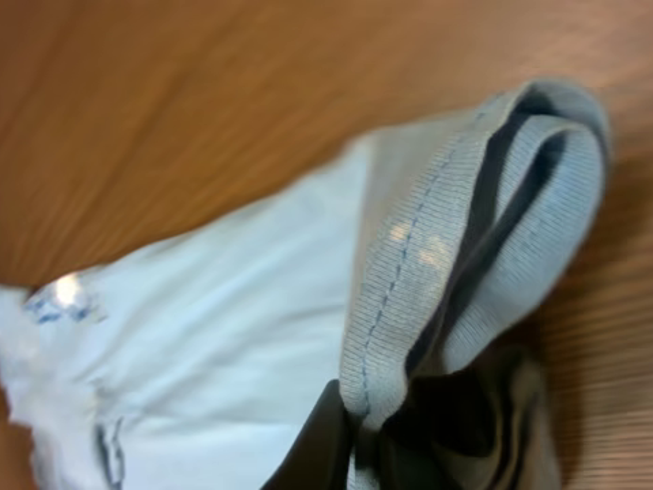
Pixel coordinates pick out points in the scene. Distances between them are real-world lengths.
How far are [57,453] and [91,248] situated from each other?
30.3 centimetres

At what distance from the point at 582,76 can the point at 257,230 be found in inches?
7.13

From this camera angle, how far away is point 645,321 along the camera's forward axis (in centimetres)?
15.3

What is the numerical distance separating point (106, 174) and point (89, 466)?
13.15 inches

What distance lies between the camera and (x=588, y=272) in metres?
0.161

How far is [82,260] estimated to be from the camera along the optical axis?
1.326ft

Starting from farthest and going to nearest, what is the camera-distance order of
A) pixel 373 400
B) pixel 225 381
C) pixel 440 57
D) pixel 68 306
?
pixel 68 306 > pixel 225 381 > pixel 440 57 > pixel 373 400

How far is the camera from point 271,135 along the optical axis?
242 millimetres

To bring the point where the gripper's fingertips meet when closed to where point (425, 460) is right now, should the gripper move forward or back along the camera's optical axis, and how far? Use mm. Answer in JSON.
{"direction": "back", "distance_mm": 35}

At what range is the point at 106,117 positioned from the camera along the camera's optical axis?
33.2 centimetres

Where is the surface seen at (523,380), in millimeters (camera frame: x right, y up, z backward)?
(83, -57, -179)

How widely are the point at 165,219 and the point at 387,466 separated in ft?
0.942

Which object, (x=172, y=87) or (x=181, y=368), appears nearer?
(x=172, y=87)

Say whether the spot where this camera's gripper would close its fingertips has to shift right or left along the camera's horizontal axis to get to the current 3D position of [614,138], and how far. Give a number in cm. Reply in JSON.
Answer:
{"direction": "right", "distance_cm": 9.4}

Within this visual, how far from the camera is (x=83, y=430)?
1.569 feet

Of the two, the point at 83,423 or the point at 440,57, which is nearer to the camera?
the point at 440,57

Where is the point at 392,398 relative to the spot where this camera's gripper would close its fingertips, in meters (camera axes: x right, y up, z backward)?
(0.005, 0.006, 0.015)

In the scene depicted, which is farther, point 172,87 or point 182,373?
point 182,373

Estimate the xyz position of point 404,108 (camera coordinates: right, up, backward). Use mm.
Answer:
(35, 60, -193)

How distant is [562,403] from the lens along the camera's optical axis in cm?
17.8

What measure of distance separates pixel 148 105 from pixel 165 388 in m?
0.216

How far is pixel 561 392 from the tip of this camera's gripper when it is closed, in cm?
12.6

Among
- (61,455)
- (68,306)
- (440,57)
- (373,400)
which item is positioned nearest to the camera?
(373,400)

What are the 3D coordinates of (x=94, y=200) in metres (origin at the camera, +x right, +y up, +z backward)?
(-0.185, 0.036, -0.369)

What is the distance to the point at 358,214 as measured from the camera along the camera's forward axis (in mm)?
217

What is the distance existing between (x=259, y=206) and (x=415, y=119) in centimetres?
10.8

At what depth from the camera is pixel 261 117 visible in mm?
244
